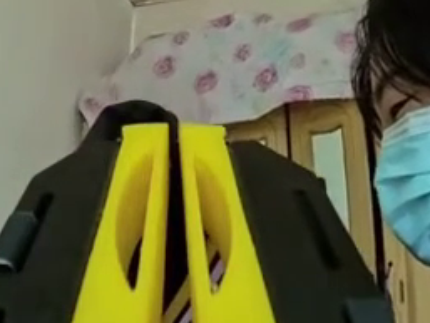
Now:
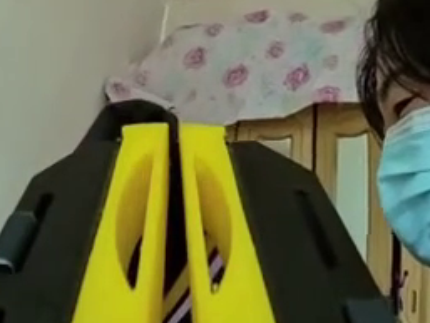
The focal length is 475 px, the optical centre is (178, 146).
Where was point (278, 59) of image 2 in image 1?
[246, 61]
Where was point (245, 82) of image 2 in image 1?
[215, 87]
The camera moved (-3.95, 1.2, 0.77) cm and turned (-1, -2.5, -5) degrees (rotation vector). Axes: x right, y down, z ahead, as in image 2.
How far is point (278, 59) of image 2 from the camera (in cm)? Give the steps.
In image 1: (246, 61)
Lens distortion: small
Corrected for the turn = (246, 61) rotated by (1, 2.5, 5) degrees = (275, 59)
Shift in x = 275 - 278 = -3 px, too small to triangulate
Estimated depth ≈ 486.4 cm
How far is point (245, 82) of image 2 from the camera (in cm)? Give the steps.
In image 1: (215, 87)
Lens distortion: small
Corrected for the turn = (215, 87) rotated by (1, 2.5, 5) degrees = (241, 83)
Shift in x = 241 - 245 = -4 px, too small to triangulate
Estimated depth ≈ 489.8 cm
